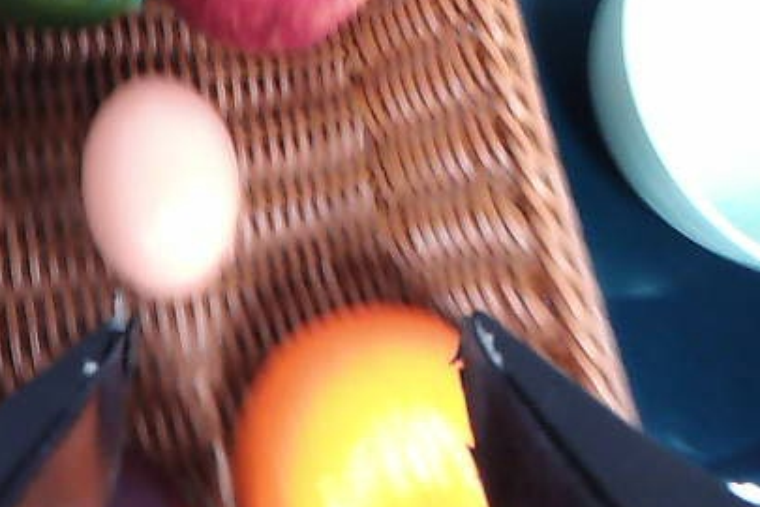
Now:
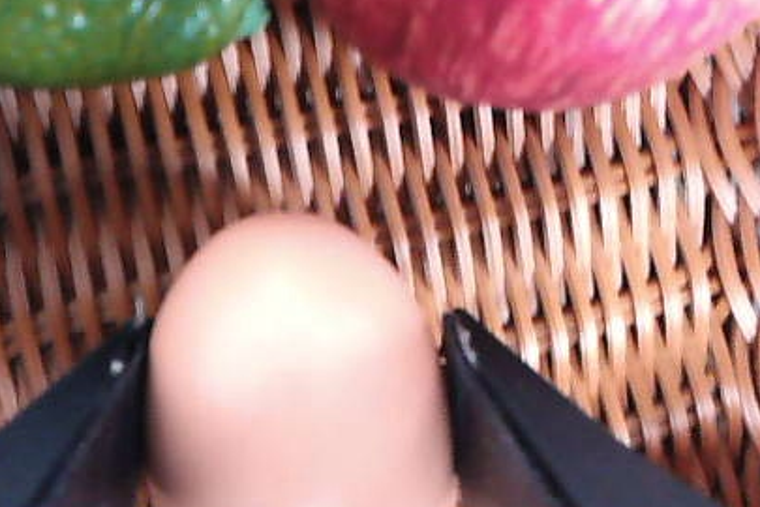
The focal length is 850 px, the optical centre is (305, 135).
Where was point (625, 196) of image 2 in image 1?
[329, 124]
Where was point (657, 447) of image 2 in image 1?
[348, 258]
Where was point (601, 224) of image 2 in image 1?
[316, 136]
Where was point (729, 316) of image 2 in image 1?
[384, 189]
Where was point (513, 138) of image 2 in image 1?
[269, 88]
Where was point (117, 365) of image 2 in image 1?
on the gripper
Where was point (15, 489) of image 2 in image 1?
on the gripper
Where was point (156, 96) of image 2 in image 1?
[78, 53]
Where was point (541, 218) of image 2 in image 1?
[285, 131]
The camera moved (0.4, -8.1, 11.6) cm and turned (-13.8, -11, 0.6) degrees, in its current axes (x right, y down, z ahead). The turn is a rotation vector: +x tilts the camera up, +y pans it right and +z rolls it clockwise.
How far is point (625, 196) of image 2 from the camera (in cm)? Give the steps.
Match in image 1: (329, 124)
Lens distortion: small
Corrected for the turn = (329, 124) rotated by (13.8, 11, -0.6) degrees = (498, -90)
Disparity in y = -90 - 196 = -286 px
Pixels from centre = -90 - 135 = -225 px
Depth = (focal length · move down - pixels from centre · move ahead) / disparity = (850 · (-8.1) - (-225) · 11.6) / (-286) = (-6885 - (-2610)) / (-286) = -4275 / (-286) = 14.9 cm
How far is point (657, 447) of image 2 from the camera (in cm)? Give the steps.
Match in image 1: (348, 258)
Lens distortion: small
Corrected for the turn = (348, 258) rotated by (13.8, 11, -0.6) degrees = (516, 51)
Disparity in y = 51 - 447 = -396 px
Pixels from centre = 51 - 135 = -84 px
Depth = (focal length · move down - pixels from centre · move ahead) / disparity = (850 · (-8.1) - (-84) · 11.6) / (-396) = (-6885 - (-974.4)) / (-396) = -5910.6 / (-396) = 14.9 cm
